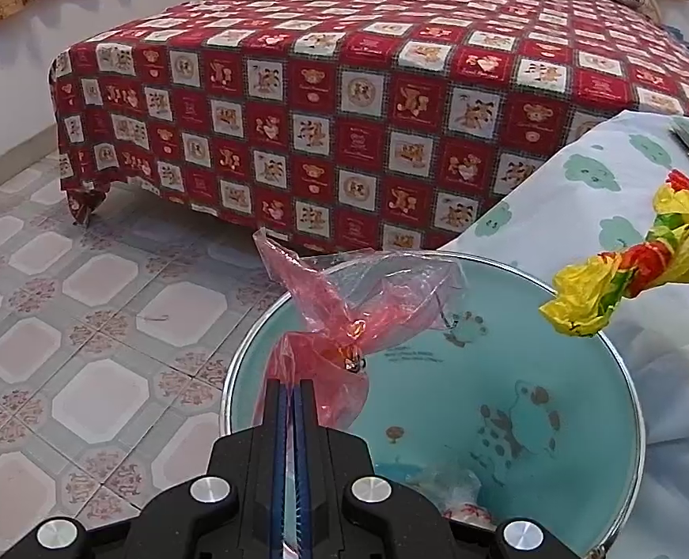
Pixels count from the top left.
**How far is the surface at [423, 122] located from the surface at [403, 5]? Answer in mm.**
528 mm

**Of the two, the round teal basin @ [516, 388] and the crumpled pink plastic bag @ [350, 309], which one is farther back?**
The round teal basin

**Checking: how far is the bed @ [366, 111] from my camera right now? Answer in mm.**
808 mm

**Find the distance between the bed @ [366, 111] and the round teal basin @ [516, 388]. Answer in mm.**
607 mm

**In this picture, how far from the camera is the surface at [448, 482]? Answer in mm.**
387 mm

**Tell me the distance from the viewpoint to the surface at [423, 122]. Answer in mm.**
775 mm

